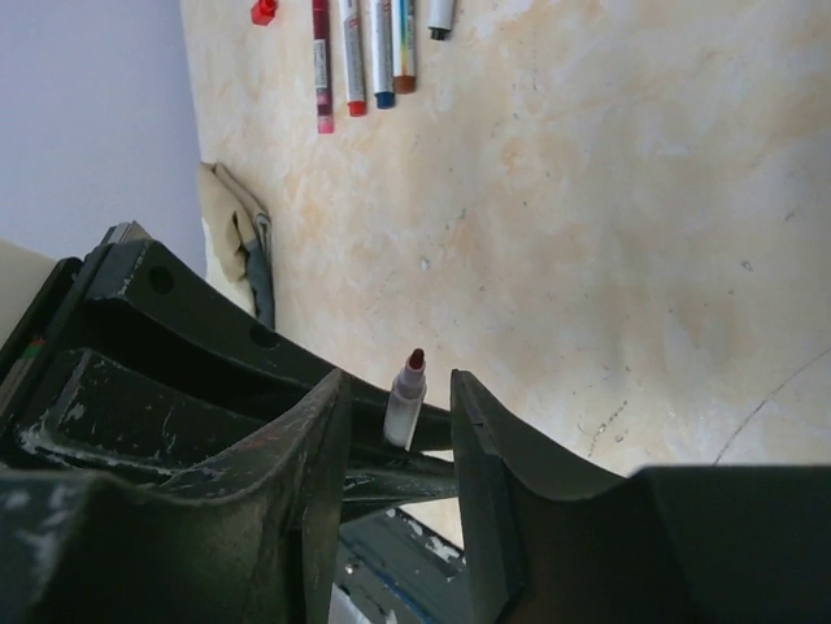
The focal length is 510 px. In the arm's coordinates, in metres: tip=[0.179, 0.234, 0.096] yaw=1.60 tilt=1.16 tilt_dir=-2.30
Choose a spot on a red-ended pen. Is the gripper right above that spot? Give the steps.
Red-ended pen: at (321, 124)
Spot straight below the gripper: (402, 385)
Gap right in the image ≈ -0.221 m
Gap up in the image ≈ 0.110 m
Image right, in the arm's axes = (cos(yaw), sin(yaw)) = (cos(1.60), sin(1.60)) = (-0.029, 1.000)
Image up, in the arm's axes = (-sin(yaw), cos(yaw)) = (-1.000, -0.029)
Move = gap right * image right + gap up * image up = -0.221 * (-0.029, 1.000) + 0.110 * (-1.000, -0.029) = (-0.104, -0.224) m
New position = tip + move = (0.179, 0.234) + (-0.104, -0.224) = (0.075, 0.010) m
Length of the move = sqrt((-0.104)^2 + (-0.224)^2) = 0.247 m
Lined up (within 0.02 m)? 0.247 >= 0.02, so no
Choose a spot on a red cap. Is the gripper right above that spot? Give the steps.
Red cap: at (356, 107)
Spot straight below the gripper: (402, 385)
Gap right in the image ≈ -0.171 m
Gap up in the image ≈ 0.113 m
Image right, in the arm's axes = (cos(yaw), sin(yaw)) = (cos(1.60), sin(1.60)) = (-0.029, 1.000)
Image up, in the arm's axes = (-sin(yaw), cos(yaw)) = (-1.000, -0.029)
Move = gap right * image right + gap up * image up = -0.171 * (-0.029, 1.000) + 0.113 * (-1.000, -0.029) = (-0.108, -0.174) m
New position = tip + move = (0.179, 0.234) + (-0.108, -0.174) = (0.071, 0.060) m
Length of the move = sqrt((-0.108)^2 + (-0.174)^2) = 0.205 m
Lined up (within 0.02 m)? 0.205 >= 0.02, so no
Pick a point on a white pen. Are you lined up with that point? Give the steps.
White pen: at (347, 26)
Spot straight below the gripper: (402, 385)
Gap right in the image ≈ -0.172 m
Gap up in the image ≈ 0.158 m
Image right, in the arm's axes = (cos(yaw), sin(yaw)) = (cos(1.60), sin(1.60)) = (-0.029, 1.000)
Image up, in the arm's axes = (-sin(yaw), cos(yaw)) = (-1.000, -0.029)
Move = gap right * image right + gap up * image up = -0.172 * (-0.029, 1.000) + 0.158 * (-1.000, -0.029) = (-0.153, -0.177) m
New position = tip + move = (0.179, 0.234) + (-0.153, -0.177) = (0.026, 0.057) m
Length of the move = sqrt((-0.153)^2 + (-0.177)^2) = 0.234 m
Lined up (within 0.02 m)? 0.234 >= 0.02, so no
